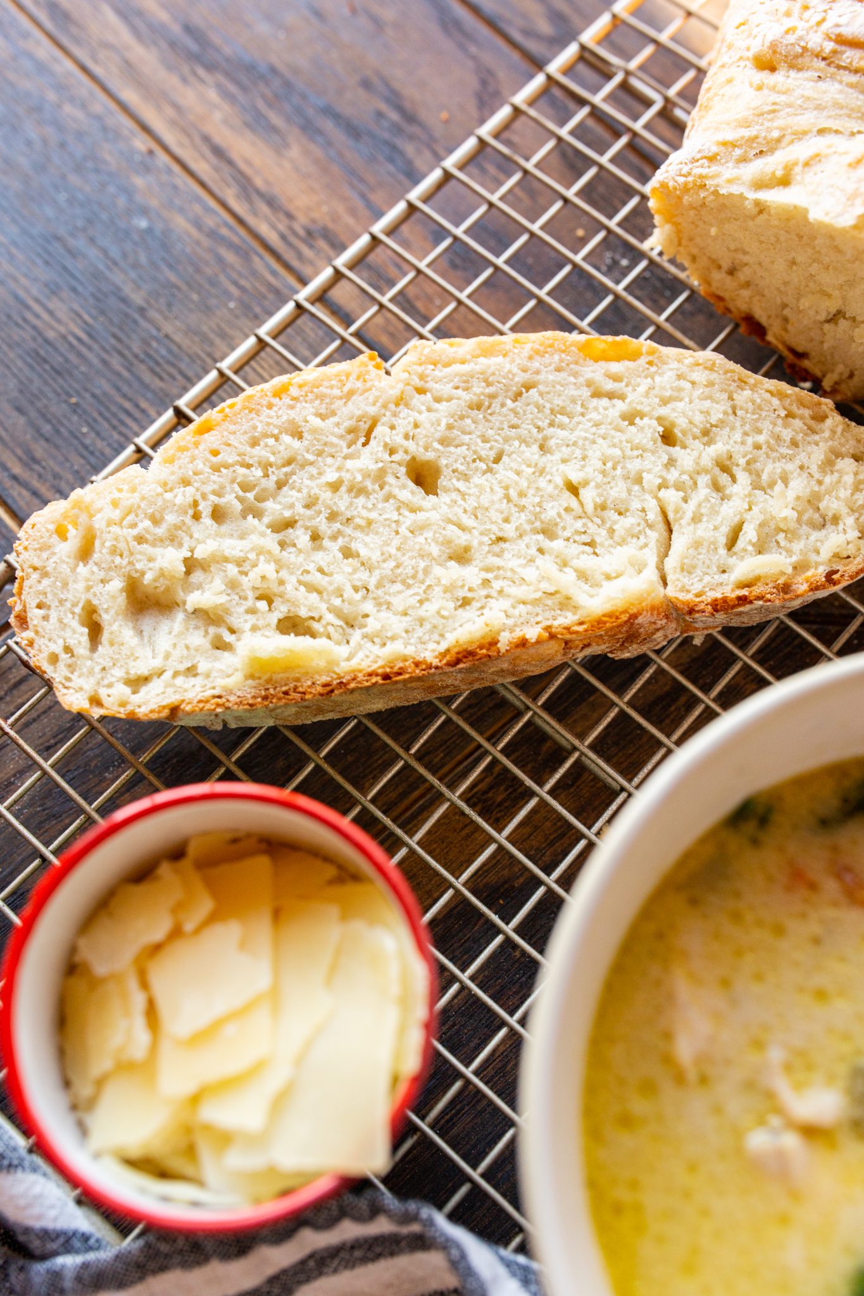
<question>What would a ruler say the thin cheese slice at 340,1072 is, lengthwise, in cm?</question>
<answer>roughly 4.6 centimetres</answer>
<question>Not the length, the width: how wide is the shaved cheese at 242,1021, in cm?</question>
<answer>roughly 7.0 centimetres</answer>
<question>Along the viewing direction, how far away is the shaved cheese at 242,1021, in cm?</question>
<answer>roughly 28.6 centimetres</answer>
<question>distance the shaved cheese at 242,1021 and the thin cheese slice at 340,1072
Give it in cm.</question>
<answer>roughly 2.0 centimetres</answer>
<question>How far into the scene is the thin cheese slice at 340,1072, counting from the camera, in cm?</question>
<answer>roughly 28.4 centimetres</answer>
